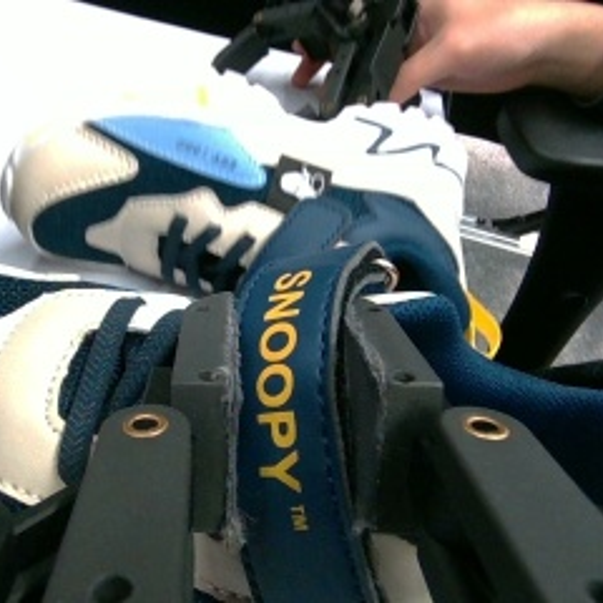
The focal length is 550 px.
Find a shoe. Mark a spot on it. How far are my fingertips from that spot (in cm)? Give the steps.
Where the fingertips would meet: at (280, 338), depth ≈ 11.4 cm
Shoe: at (157, 184), depth ≈ 21.6 cm
Forward = object depth − fingertip depth = 21.6 − 11.4 = 10.2 cm
Right of the fingertips ≈ -4.0 cm
Down from the fingertips ≈ -5.4 cm
Total distance = √(forward² + right² + down²) = √(10.2² + (-4.0)² + (-5.4)²) = 12.2 cm
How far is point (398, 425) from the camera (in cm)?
7.6
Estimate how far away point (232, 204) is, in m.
0.218
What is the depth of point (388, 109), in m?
0.259
